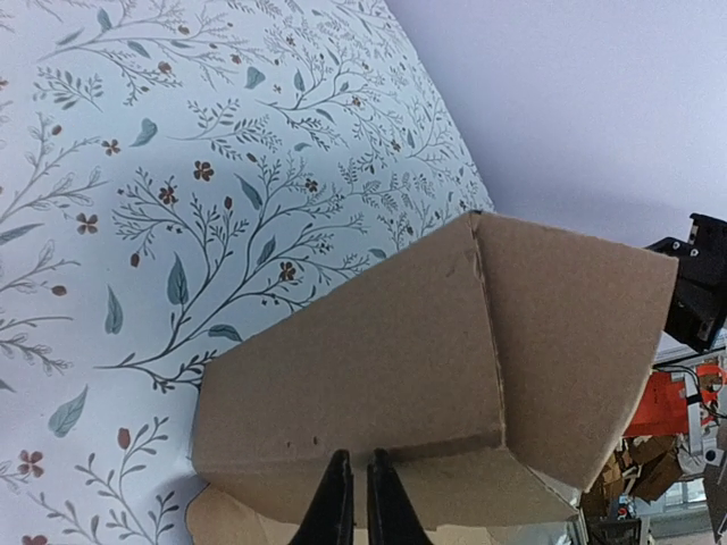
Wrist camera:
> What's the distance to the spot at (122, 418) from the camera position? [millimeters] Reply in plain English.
The depth of the spot at (122, 418) is 168 millimeters.
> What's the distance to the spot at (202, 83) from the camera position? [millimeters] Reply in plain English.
The depth of the spot at (202, 83) is 269 millimeters.
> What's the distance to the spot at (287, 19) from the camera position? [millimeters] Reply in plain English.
The depth of the spot at (287, 19) is 378 millimeters.
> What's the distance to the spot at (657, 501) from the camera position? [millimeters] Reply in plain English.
The depth of the spot at (657, 501) is 3193 millimeters.
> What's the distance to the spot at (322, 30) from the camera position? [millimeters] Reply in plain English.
The depth of the spot at (322, 30) is 425 millimeters.
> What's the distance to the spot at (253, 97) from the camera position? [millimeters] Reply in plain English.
The depth of the spot at (253, 97) is 308 millimeters.
